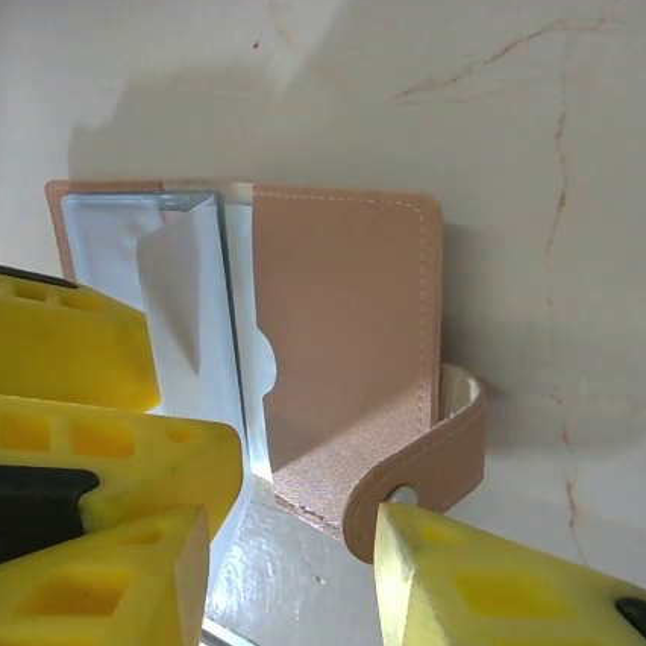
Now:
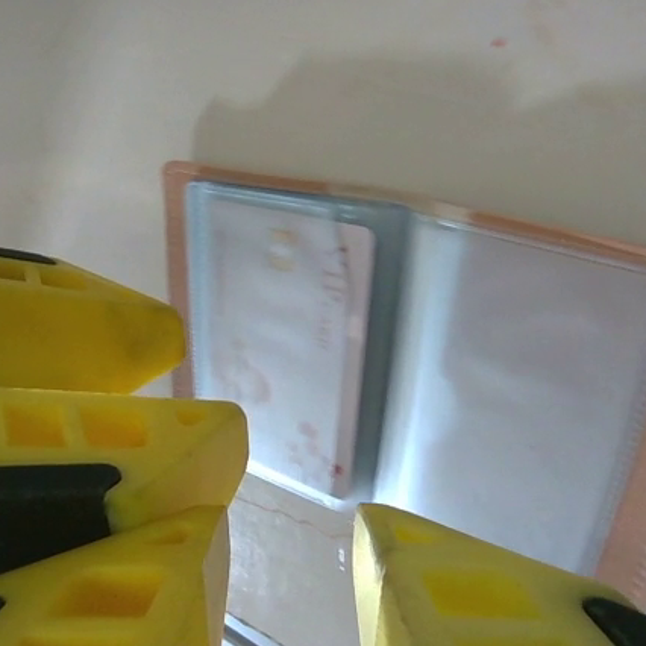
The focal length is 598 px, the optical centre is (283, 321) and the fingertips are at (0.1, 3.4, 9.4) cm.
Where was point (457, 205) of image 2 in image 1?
[248, 182]
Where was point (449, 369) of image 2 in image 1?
[261, 324]
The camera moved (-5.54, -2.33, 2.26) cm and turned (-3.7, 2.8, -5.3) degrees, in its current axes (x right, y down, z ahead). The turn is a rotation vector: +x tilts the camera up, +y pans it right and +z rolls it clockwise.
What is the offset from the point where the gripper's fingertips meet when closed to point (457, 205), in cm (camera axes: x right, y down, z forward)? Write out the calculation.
Match in image 1: (248, 182)
Lens distortion: small
Without the rotation = (248, 182) rotated by (3.7, -2.8, 5.3) degrees = (233, 136)
Disparity in x = 233 - 457 = -224 px
Pixels from centre = 233 - 283 = -50 px
Depth = (focal length * move right - pixels from centre * move ahead) / disparity = (598 * (-5.54) - (-50) * 2.26) / (-224) = (-3312.92 - (-113)) / (-224) = -3199.92 / (-224) = 14.3 cm
Right of the camera = (x - centre x) * depth / focal length = (457 - 283) * 14.3 / 598 = 4.2 cm
Down from the camera = (y - centre y) * depth / focal length = (205 - 321) * 14.3 / 598 = -2.8 cm
Offset = (right, down, depth) - fingertips = (4.2, -2.8, 14.3) - (0.1, 3.4, 9.4) = (4.1, -6.2, 4.9) cm
Is that point where the fingertips would close? no
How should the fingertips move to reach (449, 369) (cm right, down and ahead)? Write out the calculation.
Match in image 1: (261, 324)
Lens distortion: small
Without the rotation = (261, 324) rotated by (3.7, -2.8, 5.3) degrees = (233, 282)
Disparity in x = 233 - 449 = -216 px
Pixels from centre = 233 - 283 = -50 px
Depth = (focal length * move right - pixels from centre * move ahead) / disparity = (598 * (-5.54) - (-50) * 2.26) / (-216) = (-3312.92 - (-113)) / (-216) = -3199.92 / (-216) = 14.8 cm
Right of the camera = (x - centre x) * depth / focal length = (449 - 283) * 14.8 / 598 = 4.1 cm
Down from the camera = (y - centre y) * depth / focal length = (369 - 321) * 14.8 / 598 = 1.2 cm
Offset = (right, down, depth) - fingertips = (4.1, 1.2, 14.8) - (0.1, 3.4, 9.4) = (4.0, -2.2, 5.4) cm
Is that point where the fingertips would close? no
